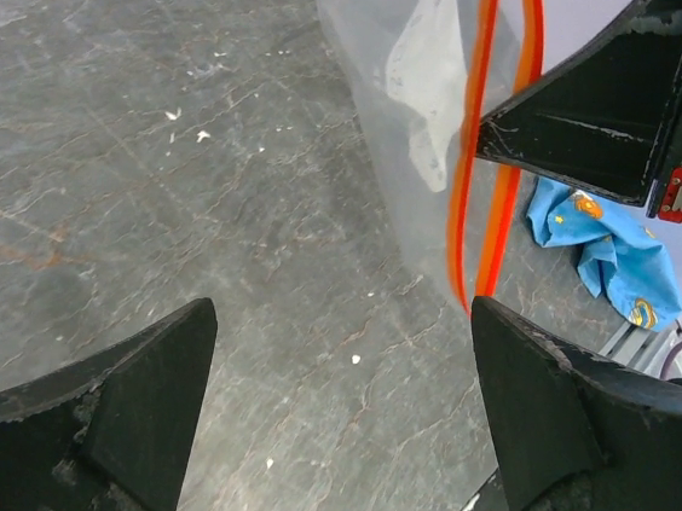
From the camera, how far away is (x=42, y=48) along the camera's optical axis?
11.82 inches

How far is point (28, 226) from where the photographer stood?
270 millimetres

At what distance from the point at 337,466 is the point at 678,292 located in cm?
50.4

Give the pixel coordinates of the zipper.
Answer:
(468, 175)

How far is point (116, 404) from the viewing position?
8.6cm

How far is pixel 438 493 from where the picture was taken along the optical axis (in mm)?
371

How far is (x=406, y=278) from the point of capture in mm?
412

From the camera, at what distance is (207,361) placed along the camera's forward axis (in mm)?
142

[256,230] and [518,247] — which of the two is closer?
[256,230]

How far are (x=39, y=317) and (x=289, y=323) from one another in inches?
6.04

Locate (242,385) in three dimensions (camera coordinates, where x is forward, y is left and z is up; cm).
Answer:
(31.2, 6.5, -8.6)

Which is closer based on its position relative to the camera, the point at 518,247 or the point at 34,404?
the point at 34,404

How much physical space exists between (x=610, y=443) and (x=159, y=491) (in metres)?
0.092

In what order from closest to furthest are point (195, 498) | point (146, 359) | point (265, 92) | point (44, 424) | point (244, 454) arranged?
point (44, 424) → point (146, 359) → point (195, 498) → point (244, 454) → point (265, 92)

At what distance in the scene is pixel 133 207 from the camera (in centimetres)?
30.5

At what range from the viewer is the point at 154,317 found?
294 mm

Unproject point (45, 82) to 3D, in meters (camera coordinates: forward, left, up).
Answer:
(0.296, 0.187, 0.109)

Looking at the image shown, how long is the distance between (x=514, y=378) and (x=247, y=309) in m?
0.242
